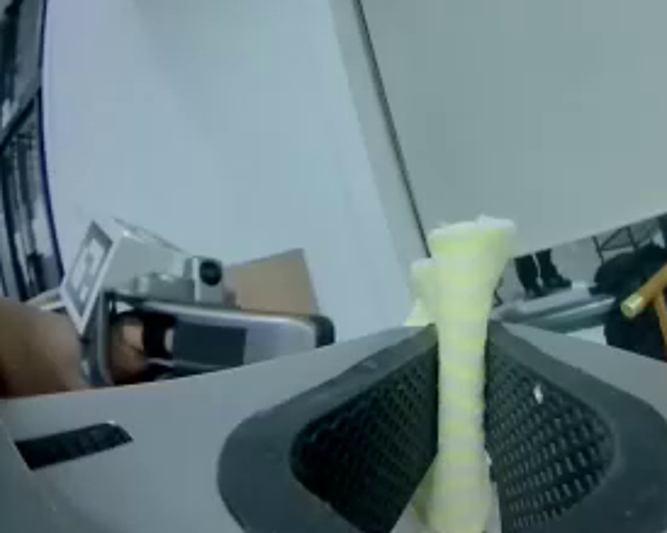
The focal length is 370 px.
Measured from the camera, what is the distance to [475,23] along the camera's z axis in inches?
37.90

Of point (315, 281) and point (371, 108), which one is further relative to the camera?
point (315, 281)

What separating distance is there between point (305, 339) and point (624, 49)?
4.031ft

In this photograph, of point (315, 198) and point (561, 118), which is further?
point (315, 198)

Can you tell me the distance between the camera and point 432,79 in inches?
43.30

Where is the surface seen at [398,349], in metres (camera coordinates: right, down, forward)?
(0.017, 0.023, 0.103)

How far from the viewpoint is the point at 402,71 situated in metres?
1.146

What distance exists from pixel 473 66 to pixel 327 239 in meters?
0.761

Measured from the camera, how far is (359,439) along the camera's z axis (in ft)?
0.264

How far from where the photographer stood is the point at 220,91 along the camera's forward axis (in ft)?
4.443

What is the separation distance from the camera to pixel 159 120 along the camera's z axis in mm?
1575

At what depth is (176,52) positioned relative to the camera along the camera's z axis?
56.79 inches

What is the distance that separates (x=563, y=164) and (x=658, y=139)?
0.322m

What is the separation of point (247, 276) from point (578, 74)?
4.477 ft

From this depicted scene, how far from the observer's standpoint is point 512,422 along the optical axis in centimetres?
8.5

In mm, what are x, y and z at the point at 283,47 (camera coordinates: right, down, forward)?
(-214, -731, 1159)

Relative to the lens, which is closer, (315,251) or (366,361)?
(366,361)

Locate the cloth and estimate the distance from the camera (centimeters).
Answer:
(458, 366), 10.4 centimeters
